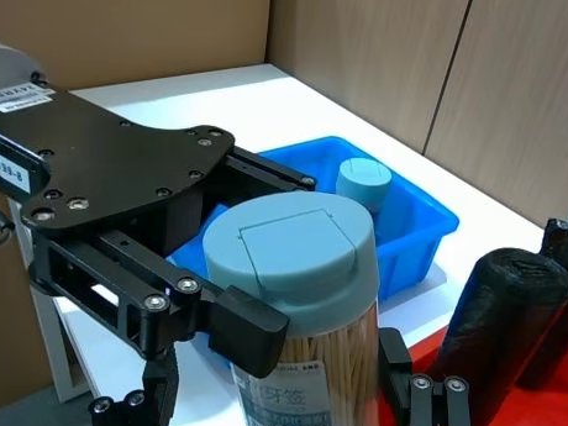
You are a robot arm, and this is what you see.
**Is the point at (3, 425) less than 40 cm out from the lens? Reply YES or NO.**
NO

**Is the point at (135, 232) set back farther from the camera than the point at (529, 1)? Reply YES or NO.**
NO

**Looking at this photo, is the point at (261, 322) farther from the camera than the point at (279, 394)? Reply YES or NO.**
NO

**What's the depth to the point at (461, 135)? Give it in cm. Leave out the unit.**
62.3

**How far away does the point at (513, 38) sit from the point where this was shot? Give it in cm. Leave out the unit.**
53.6

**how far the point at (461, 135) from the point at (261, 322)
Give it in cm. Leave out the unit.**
57.0

